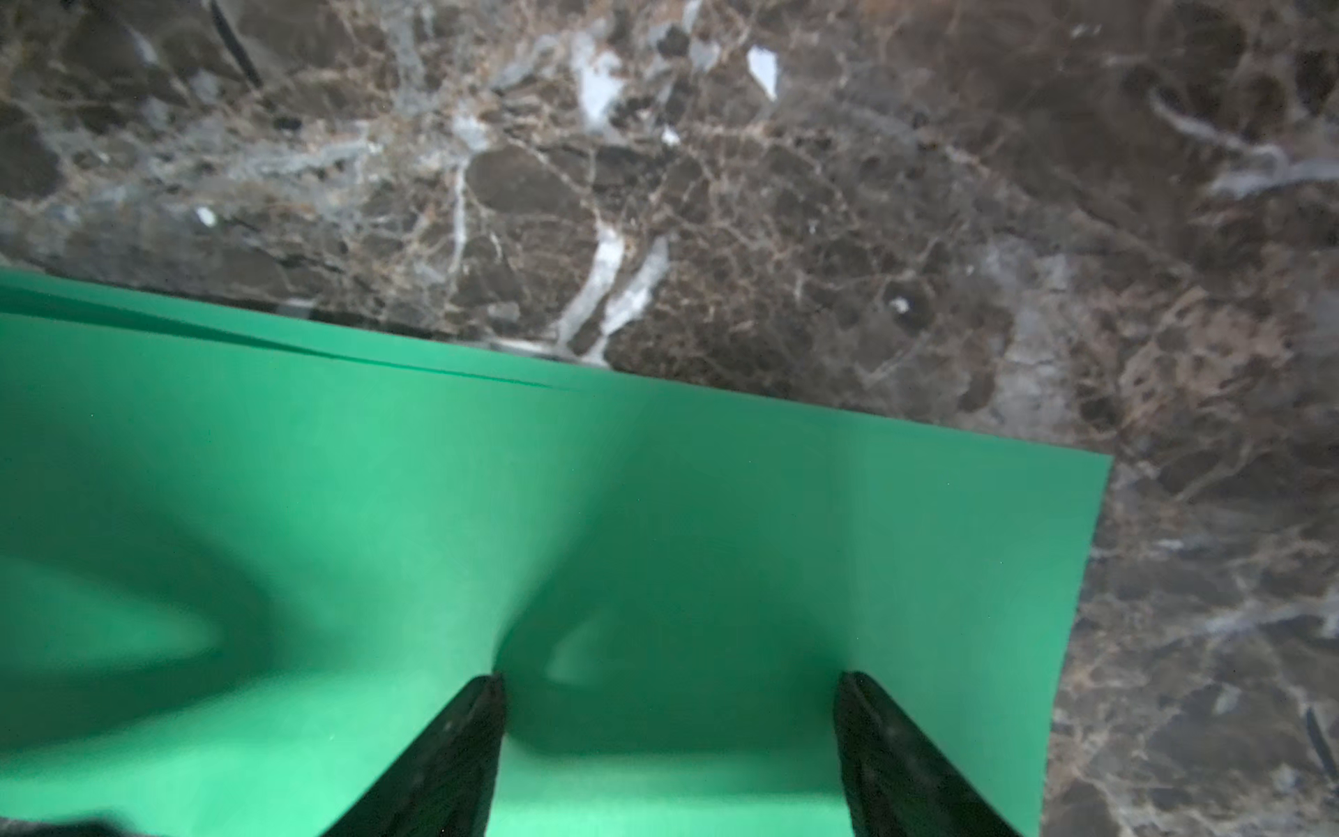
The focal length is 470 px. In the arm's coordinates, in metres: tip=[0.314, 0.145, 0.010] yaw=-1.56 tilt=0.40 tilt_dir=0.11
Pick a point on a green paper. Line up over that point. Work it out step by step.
Green paper: at (314, 518)
Spot straight below the gripper: (664, 691)
Gap right in the picture ≈ -0.071 m
Gap up in the picture ≈ 0.034 m
Picture right, in the arm's axes = (cos(yaw), sin(yaw)) = (cos(-1.56), sin(-1.56)) = (0.011, -1.000)
Picture up, in the arm's axes = (-sin(yaw), cos(yaw)) = (1.000, 0.011)
Move = gap right · picture right + gap up · picture up = -0.071 · (0.011, -1.000) + 0.034 · (1.000, 0.011) = (0.033, 0.071) m
New position = tip + move = (0.314, 0.145) + (0.033, 0.071) = (0.347, 0.216) m
Distance to move = √(0.033² + 0.071²) = 0.078 m
Lined up before the move (within 0.02 m)? 0.078 ≥ 0.02, so no
